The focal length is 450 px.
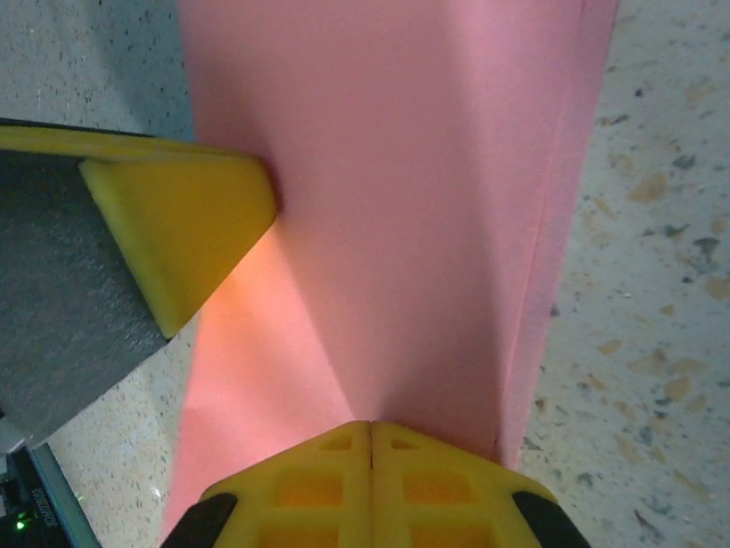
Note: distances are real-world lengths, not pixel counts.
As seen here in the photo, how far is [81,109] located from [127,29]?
0.195 feet

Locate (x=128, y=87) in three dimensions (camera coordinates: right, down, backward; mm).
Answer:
(-86, -69, -160)

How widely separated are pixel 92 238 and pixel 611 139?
8.2 cm

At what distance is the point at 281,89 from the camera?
10.3cm

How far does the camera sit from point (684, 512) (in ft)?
0.193

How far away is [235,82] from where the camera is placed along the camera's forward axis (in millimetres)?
115

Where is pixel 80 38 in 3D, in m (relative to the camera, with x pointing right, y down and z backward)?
(-0.121, -0.101, -0.186)

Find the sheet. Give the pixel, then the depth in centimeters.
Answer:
(399, 206), 8.5 centimeters

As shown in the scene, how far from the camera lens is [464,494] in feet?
0.229

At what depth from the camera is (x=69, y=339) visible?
3.19 inches

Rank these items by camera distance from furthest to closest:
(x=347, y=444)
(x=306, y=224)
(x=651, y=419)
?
(x=306, y=224), (x=347, y=444), (x=651, y=419)

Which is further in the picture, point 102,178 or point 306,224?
point 306,224

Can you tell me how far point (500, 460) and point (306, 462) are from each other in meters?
0.033

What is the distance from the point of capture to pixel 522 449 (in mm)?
73

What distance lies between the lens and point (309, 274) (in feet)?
0.342

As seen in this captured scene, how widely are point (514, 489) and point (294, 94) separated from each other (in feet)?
0.293

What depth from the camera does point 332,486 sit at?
0.072m
